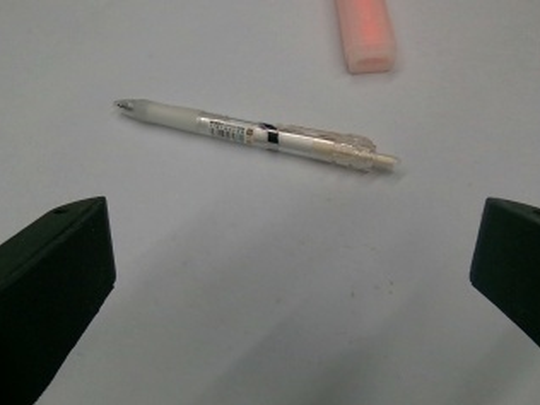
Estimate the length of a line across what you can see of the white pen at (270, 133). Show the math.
True size ≈ 14.7 cm
Edge pixels: (120, 100), (397, 161)
Size in pixels = √((397 − 120)² + (161 − 100)²) = 284 px
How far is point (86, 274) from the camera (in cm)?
7.9
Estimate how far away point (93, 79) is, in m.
0.224
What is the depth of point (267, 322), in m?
0.142
